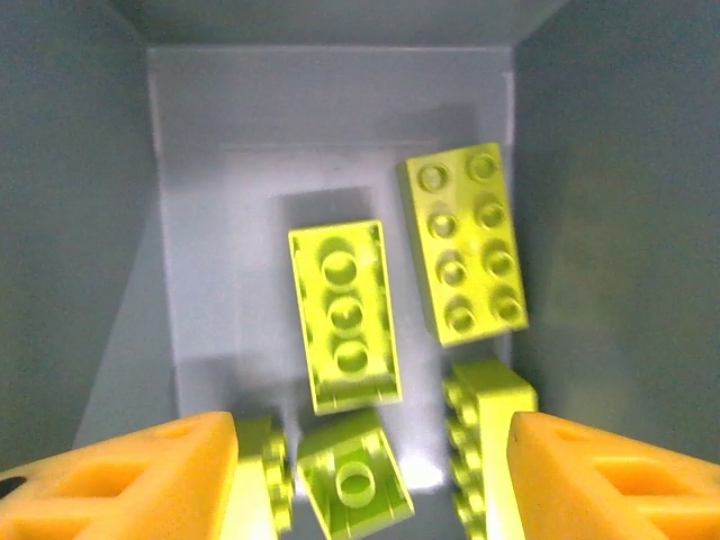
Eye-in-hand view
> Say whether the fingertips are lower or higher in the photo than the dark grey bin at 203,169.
lower
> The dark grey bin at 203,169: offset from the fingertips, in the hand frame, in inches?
2.3 in left, then 1.5 in up, then 3.3 in forward
